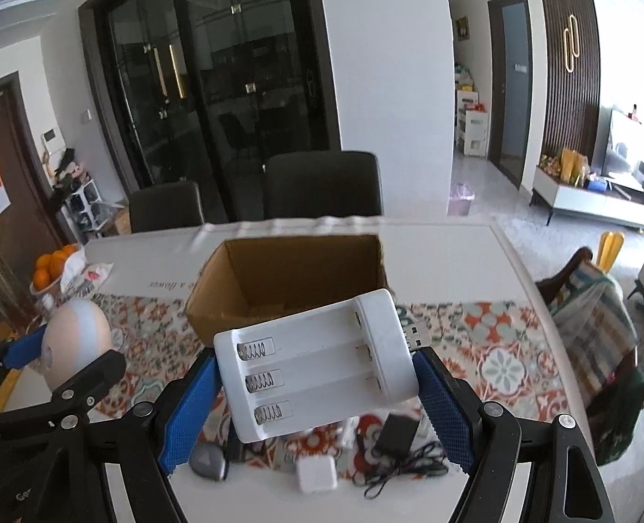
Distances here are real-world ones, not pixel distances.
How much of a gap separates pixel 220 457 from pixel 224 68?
1.732m

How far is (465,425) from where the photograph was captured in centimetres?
6.1

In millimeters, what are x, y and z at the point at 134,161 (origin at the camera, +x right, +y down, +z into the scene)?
(-1372, -760, 1677)

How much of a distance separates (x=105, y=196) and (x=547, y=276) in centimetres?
325.4

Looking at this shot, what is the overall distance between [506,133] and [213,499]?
3.974 meters

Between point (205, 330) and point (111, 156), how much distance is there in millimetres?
2012

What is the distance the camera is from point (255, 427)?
0.093 m

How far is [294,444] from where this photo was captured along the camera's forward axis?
1.020 feet

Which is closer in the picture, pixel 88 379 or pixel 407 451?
pixel 88 379

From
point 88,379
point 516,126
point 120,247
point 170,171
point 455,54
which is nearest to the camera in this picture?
point 88,379

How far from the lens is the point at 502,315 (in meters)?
0.424

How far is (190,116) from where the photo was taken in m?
1.498

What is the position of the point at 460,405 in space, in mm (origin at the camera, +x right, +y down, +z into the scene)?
(41, 41, 68)

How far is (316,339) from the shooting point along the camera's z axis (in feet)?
0.369

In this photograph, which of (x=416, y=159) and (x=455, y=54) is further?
(x=455, y=54)

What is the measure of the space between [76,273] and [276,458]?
73.3 centimetres

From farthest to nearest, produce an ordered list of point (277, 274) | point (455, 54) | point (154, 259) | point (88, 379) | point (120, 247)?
point (455, 54), point (120, 247), point (154, 259), point (277, 274), point (88, 379)

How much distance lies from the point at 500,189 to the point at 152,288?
9.708 feet

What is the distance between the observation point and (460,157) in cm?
315.8

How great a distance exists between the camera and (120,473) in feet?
0.848

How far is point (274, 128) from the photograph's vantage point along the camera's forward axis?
59.20 inches

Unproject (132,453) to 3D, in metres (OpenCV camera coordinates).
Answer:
(-0.047, 0.047, 0.047)

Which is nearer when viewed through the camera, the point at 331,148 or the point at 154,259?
the point at 154,259
